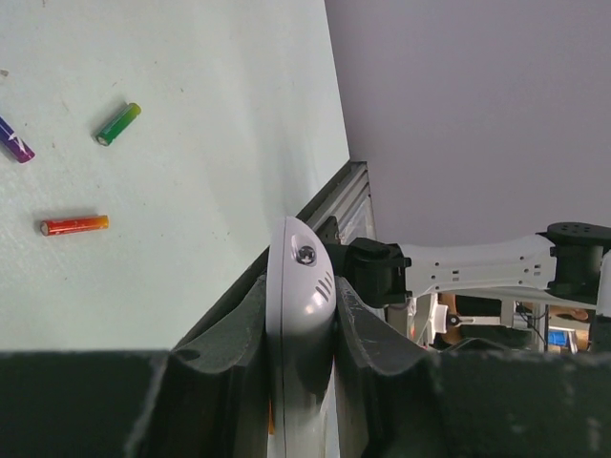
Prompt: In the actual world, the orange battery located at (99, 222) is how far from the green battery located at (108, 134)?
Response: The orange battery located at (99, 222) and the green battery located at (108, 134) are 6.6 cm apart.

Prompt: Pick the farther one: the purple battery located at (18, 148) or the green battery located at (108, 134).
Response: Measured from the camera, the farther of the purple battery located at (18, 148) and the green battery located at (108, 134) is the green battery.

